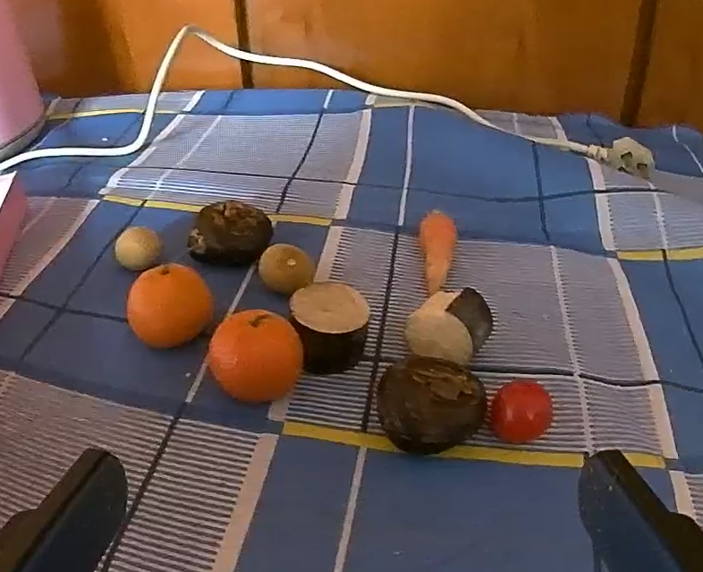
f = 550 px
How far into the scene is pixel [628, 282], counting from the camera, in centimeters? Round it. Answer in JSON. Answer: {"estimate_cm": 29}
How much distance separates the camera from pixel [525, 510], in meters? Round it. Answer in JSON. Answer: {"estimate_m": 0.19}
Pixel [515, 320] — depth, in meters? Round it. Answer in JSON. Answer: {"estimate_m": 0.27}
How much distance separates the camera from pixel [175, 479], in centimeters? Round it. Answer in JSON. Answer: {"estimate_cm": 20}
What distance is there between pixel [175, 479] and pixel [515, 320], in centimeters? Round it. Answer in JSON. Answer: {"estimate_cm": 18}
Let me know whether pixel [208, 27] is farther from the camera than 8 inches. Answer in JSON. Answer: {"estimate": true}
